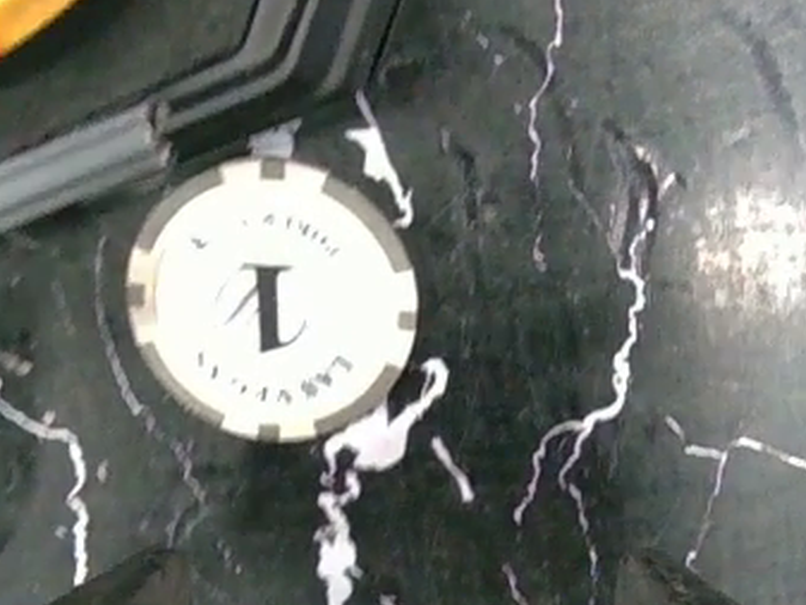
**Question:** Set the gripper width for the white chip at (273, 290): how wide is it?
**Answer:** 3.9 cm

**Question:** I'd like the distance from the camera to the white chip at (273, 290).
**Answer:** 14.1 cm

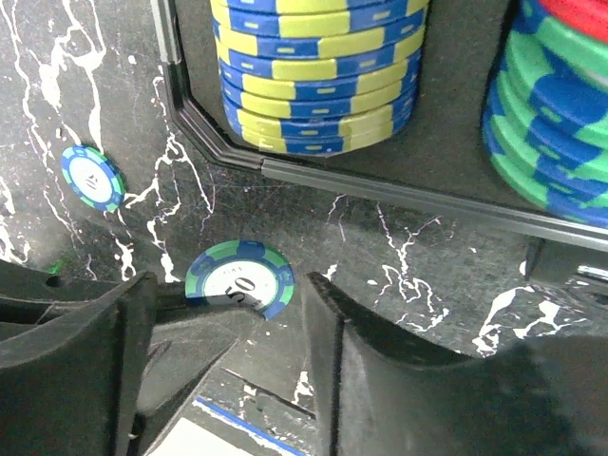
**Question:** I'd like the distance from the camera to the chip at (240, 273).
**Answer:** 14.6 cm

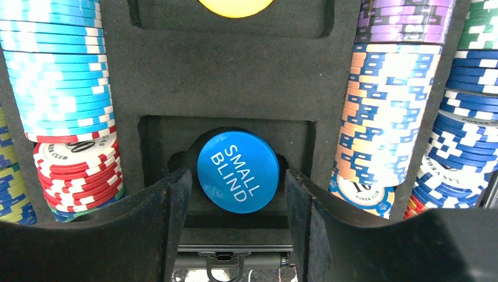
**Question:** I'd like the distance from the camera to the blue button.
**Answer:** 13.2 cm

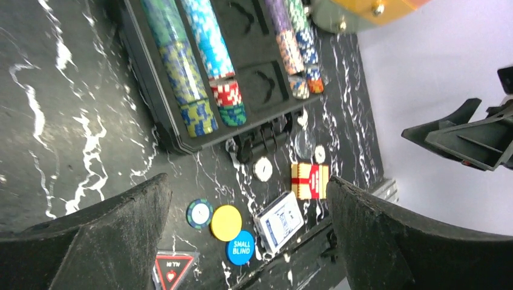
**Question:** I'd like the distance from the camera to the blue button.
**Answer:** 39.6 cm

